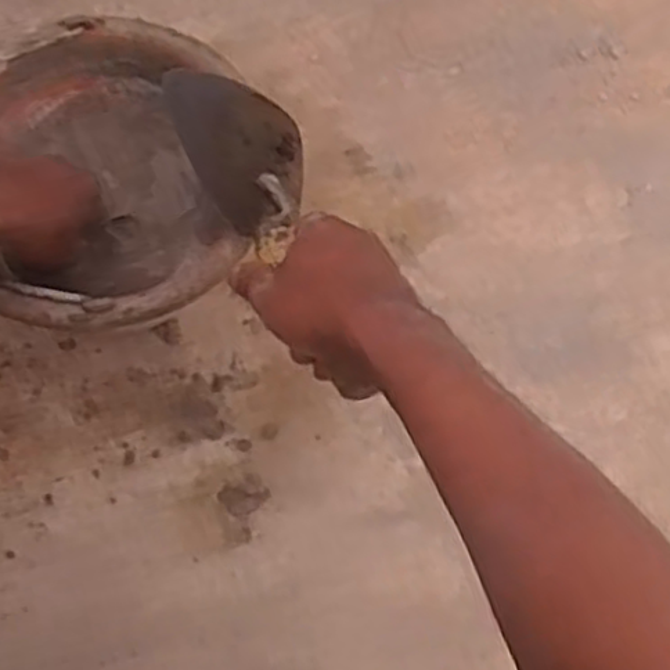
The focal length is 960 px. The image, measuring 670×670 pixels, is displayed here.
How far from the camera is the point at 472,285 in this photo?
0.867 m

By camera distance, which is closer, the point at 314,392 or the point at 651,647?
the point at 651,647

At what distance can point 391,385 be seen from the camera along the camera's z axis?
17.65 inches

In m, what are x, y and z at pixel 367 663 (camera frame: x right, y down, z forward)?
(0.024, 0.246, 0.726)

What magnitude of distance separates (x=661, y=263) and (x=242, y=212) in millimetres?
421

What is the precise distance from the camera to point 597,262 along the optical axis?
880mm

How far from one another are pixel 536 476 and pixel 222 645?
431 millimetres

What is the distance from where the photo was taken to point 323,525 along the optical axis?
2.537 ft

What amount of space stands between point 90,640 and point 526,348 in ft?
1.415

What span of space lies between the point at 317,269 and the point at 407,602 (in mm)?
355

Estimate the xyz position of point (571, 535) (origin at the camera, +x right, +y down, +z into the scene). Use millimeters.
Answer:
(85, 72, 352)

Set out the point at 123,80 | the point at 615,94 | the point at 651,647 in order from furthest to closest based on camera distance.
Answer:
the point at 615,94, the point at 123,80, the point at 651,647

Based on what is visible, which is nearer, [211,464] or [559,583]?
[559,583]

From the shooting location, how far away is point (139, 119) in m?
0.773

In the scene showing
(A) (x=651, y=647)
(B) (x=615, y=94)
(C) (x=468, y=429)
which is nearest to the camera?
(A) (x=651, y=647)

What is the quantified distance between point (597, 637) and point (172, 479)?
0.507m

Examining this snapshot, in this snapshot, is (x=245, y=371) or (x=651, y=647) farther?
(x=245, y=371)

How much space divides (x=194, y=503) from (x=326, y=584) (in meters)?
0.123

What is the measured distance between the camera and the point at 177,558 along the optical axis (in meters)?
0.756

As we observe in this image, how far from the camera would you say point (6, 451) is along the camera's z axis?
0.773 metres

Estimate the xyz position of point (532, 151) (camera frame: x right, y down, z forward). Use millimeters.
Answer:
(188, -175, 917)

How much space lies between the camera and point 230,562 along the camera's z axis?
75.6cm

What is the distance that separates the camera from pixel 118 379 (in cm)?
80.3
